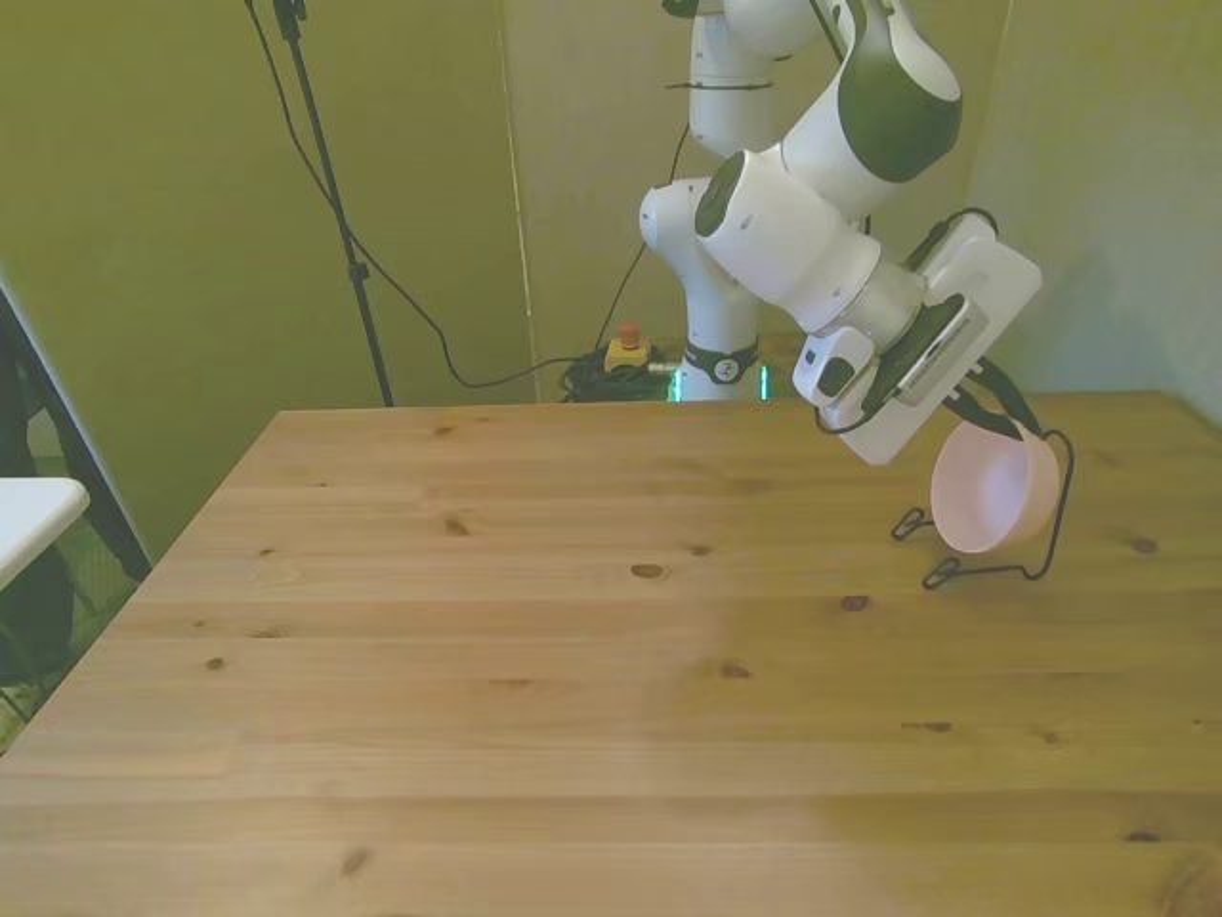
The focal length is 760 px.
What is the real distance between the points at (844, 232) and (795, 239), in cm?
4.5
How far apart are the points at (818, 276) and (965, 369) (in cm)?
15.4
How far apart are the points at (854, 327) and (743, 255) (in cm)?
10.2
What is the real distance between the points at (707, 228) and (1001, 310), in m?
0.241
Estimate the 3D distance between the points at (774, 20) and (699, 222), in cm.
24.8
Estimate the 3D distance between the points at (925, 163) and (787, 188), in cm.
10.1
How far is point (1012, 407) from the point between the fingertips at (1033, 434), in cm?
4.1
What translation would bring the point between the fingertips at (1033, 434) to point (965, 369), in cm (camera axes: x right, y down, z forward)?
-7.6, -5.1, -3.6
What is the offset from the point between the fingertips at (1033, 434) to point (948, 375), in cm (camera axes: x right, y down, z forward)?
-8.9, -4.7, -3.6
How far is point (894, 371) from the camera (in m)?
0.611
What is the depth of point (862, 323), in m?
0.571
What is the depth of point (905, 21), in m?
0.567
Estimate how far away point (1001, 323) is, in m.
0.595
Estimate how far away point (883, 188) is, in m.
0.574
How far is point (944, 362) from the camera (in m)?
0.605
